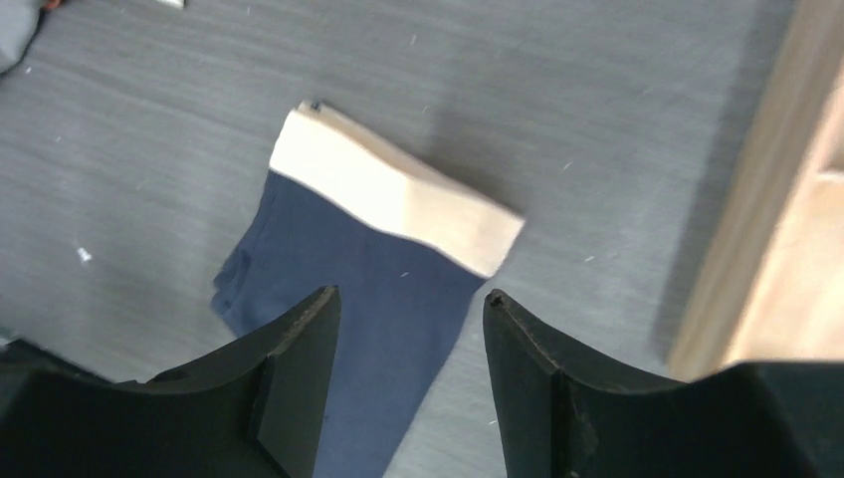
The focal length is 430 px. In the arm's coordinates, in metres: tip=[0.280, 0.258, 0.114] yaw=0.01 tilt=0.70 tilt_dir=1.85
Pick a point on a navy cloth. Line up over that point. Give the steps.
Navy cloth: pixel (306, 248)
Where the gripper would land: (444, 248)
Offset right in the image ≈ -0.086 m
Offset up in the image ≈ -0.006 m
Image right, in the arm's axes = (cos(yaw), sin(yaw)) = (cos(0.01), sin(0.01)) = (1.000, 0.010)
Image up, in the arm's axes = (-sin(yaw), cos(yaw)) = (-0.010, 1.000)
Move = offset right · image right + offset up · image up = -0.086 · (1.000, 0.010) + (-0.006) · (-0.010, 1.000) = (-0.086, -0.007) m
Goal = tip + move = (0.280, 0.258) + (-0.086, -0.007) = (0.194, 0.251) m
Length of the move = √((-0.086)² + (-0.007)²) = 0.086 m
Lined up already (within 0.02 m)? 0.086 ≥ 0.02, so no
